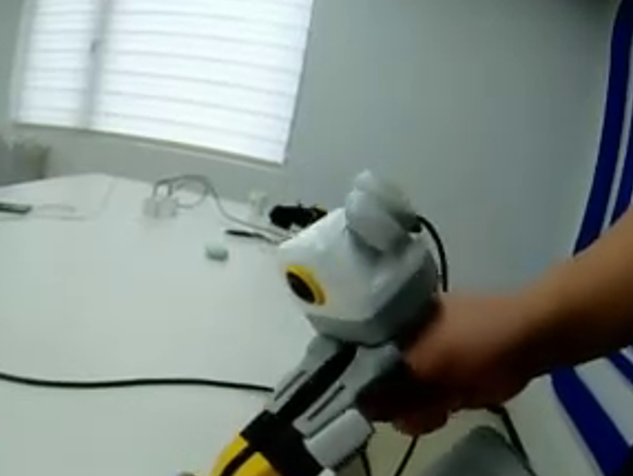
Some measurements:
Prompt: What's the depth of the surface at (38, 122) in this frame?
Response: 8.4 ft

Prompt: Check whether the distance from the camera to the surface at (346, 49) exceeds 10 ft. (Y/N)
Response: N

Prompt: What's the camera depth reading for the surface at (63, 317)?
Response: 1.9 ft

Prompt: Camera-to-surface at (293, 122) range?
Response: 8.1 ft

